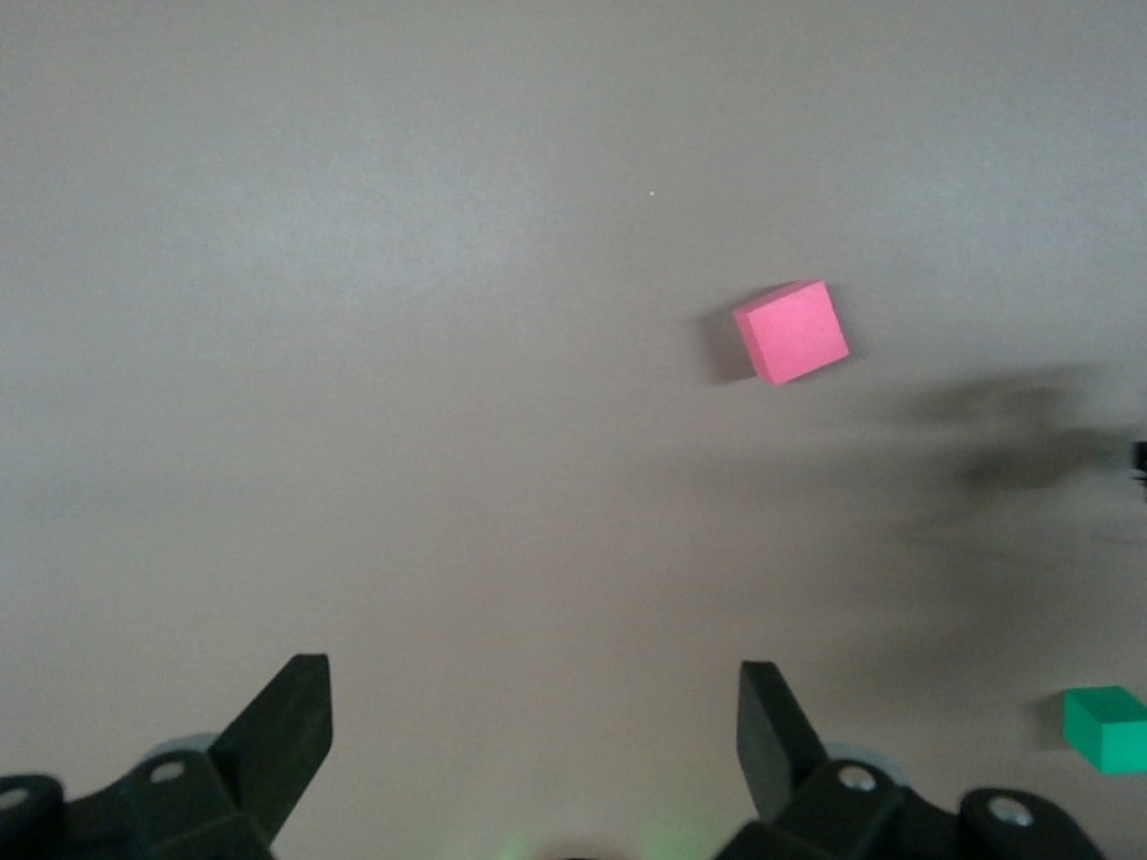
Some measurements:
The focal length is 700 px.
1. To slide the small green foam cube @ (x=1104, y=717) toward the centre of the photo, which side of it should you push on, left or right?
Right
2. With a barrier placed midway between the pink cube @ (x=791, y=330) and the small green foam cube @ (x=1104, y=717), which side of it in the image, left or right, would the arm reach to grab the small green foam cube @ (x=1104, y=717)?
Right
